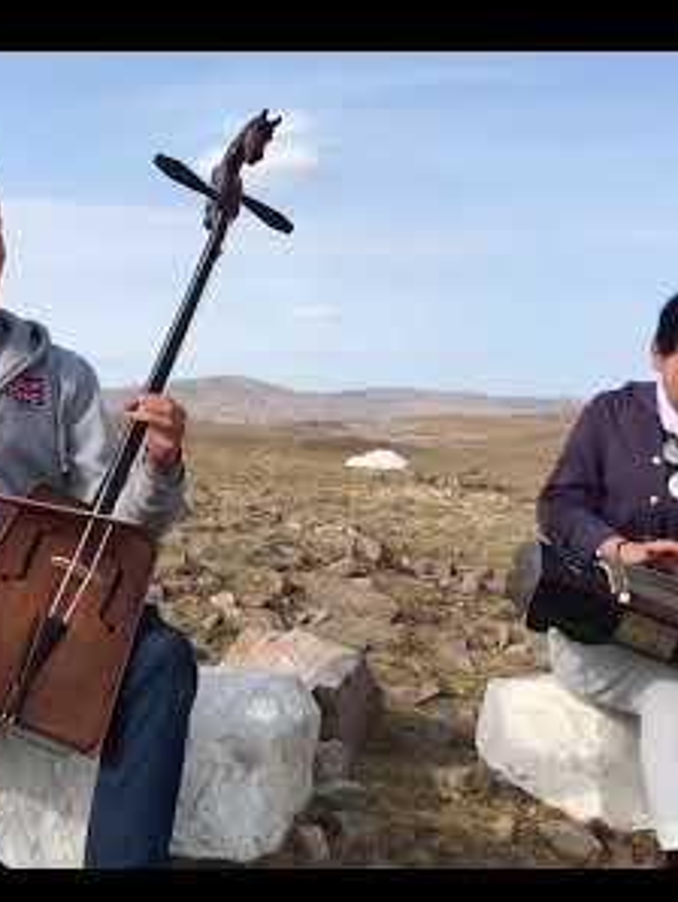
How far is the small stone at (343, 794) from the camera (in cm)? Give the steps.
Endpoints: (312, 798), (368, 794)
True size ≈ 16.8 cm
Size in the image = √((368 − 312)² + (798 − 794)²) = 56 px
Focal length ≈ 1310 px
Depth = focal length × true size ÷ size in the image = 1310 × 16.8 ÷ 56 = 393.0 cm
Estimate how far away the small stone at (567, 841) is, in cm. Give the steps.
Endpoints: (538, 827), (602, 851)
True size ≈ 19.5 cm
Size in the image = √((602 − 538)² + (851 − 827)²) = 68 px
Depth = focal length × true size ÷ size in the image = 1310 × 19.5 ÷ 68 = 375.7 cm
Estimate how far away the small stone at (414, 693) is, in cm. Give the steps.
Endpoints: (385, 696), (442, 689)
True size ≈ 21.9 cm
Size in the image = √((442 − 385)² + (696 − 689)²) = 57 px
Depth = focal length × true size ÷ size in the image = 1310 × 21.9 ÷ 57 = 503.3 cm
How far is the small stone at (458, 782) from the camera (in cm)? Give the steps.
Endpoints: (431, 780), (486, 780)
True size ≈ 17.2 cm
Size in the image = 486 − 431 = 55 px
Depth = focal length × true size ÷ size in the image = 1310 × 17.2 ÷ 55 = 409.7 cm
